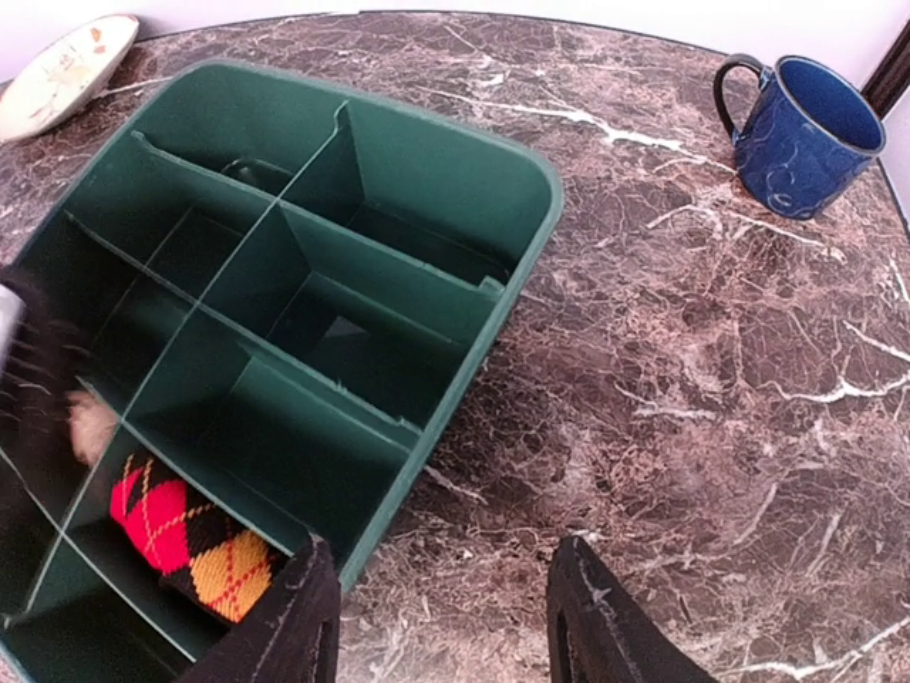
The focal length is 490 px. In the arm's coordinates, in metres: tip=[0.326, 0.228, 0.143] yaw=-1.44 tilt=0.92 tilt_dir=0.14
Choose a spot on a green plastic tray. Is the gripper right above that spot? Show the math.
Green plastic tray: at (289, 259)
Spot straight below the gripper: (449, 580)
Error right in the image ≈ -0.080 m
Error up in the image ≈ 0.151 m
Image right, in the arm's axes = (cos(yaw), sin(yaw)) = (cos(-1.44), sin(-1.44)) = (0.130, -0.991)
Image up, in the arm's axes = (-sin(yaw), cos(yaw)) = (0.991, 0.130)
Move = error right × image right + error up × image up = -0.080 × (0.130, -0.991) + 0.151 × (0.991, 0.130) = (0.139, 0.099) m
New position = tip + move = (0.326, 0.228) + (0.139, 0.099) = (0.465, 0.327) m
Distance to move = √(0.139² + 0.099²) = 0.171 m
Lined up (within 0.02 m)? 0.171 ≥ 0.02, so no
